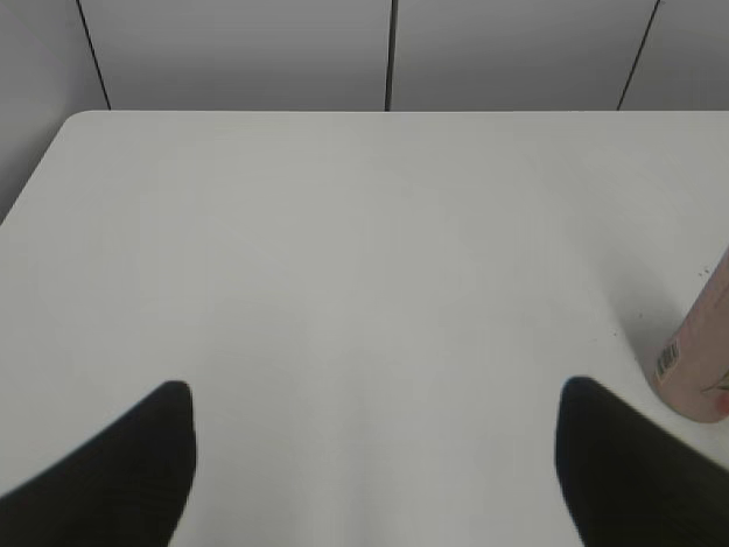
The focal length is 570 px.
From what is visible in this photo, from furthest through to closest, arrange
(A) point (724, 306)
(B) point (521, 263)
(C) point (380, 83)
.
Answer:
(C) point (380, 83)
(B) point (521, 263)
(A) point (724, 306)

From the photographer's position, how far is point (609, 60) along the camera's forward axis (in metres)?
0.765

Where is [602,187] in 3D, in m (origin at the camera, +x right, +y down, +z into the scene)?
(0.249, -0.091, 0.601)

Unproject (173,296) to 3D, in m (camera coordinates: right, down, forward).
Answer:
(-0.156, 0.019, 0.469)

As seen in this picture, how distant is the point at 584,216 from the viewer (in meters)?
0.565

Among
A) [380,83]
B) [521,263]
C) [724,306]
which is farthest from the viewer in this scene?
[380,83]

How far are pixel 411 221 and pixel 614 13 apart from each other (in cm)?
43.5

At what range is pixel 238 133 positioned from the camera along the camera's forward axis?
0.649 metres

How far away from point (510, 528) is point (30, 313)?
38.2 centimetres

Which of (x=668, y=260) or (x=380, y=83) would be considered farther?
(x=380, y=83)

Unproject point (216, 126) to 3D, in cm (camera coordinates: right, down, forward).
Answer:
(-17.1, -17.0, 65.7)

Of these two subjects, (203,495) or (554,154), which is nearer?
(203,495)

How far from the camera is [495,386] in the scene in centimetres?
42.1

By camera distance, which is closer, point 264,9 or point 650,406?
point 650,406

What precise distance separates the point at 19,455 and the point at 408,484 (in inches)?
9.73

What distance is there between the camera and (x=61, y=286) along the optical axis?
474 millimetres

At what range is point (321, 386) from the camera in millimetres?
415

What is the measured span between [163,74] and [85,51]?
9.3 centimetres

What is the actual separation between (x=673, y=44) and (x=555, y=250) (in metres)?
0.433

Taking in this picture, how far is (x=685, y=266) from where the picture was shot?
1.703 ft

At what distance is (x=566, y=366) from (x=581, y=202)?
0.213 m

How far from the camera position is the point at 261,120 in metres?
0.671

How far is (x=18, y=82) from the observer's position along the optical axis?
23.31 inches
